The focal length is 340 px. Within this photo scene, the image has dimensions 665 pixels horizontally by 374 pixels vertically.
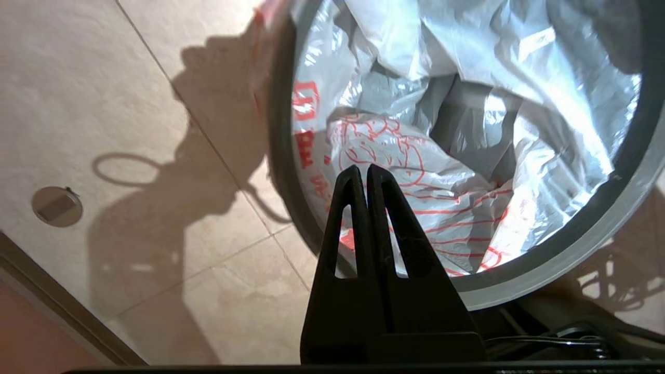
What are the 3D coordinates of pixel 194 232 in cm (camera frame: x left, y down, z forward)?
(20.6, 6.3, 50.5)

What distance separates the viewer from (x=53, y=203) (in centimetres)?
46.0

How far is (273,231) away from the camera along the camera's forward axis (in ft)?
1.712

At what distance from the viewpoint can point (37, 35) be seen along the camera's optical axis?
0.391 meters

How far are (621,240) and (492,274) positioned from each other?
0.591 meters

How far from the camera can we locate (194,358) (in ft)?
1.949

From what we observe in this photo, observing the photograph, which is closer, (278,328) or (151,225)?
(151,225)

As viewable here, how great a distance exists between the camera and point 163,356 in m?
0.578

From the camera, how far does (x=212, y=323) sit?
56.9 cm

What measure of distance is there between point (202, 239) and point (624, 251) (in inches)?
30.56

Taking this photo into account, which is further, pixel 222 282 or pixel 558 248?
pixel 222 282

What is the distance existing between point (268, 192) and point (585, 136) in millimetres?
380

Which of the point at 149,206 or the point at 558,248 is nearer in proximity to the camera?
the point at 558,248

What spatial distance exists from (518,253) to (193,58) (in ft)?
1.357

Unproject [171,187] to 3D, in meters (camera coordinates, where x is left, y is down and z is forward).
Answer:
(0.225, -0.005, 0.475)

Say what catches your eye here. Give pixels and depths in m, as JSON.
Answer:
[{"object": "floor drain", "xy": [57, 206], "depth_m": 0.463}]

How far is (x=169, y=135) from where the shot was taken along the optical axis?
0.450 meters

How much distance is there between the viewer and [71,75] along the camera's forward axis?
0.410 metres
